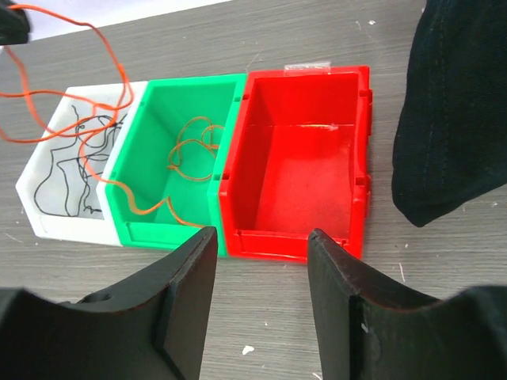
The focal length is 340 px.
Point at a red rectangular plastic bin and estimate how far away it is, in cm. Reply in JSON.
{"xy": [295, 185], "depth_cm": 36.6}
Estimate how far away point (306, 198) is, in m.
0.356
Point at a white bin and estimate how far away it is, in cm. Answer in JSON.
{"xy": [62, 197], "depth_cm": 39.9}
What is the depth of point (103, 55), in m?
0.579
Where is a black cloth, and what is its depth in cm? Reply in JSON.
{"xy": [502, 118], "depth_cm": 10.7}
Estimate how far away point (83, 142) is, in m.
0.415
